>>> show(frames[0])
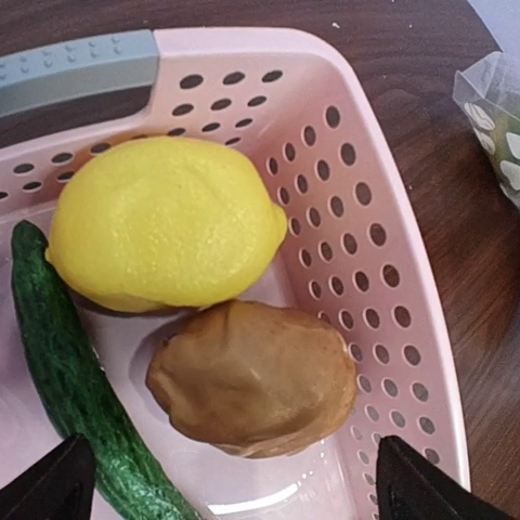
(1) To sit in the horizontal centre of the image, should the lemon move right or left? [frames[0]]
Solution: right
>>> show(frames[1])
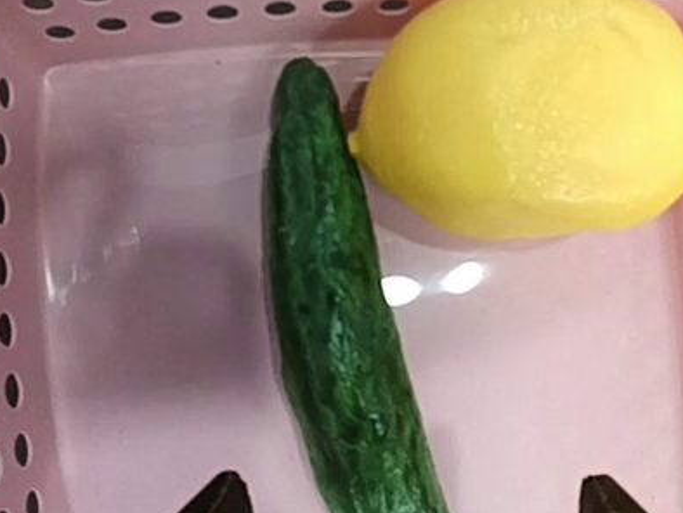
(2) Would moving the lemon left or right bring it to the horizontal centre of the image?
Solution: left
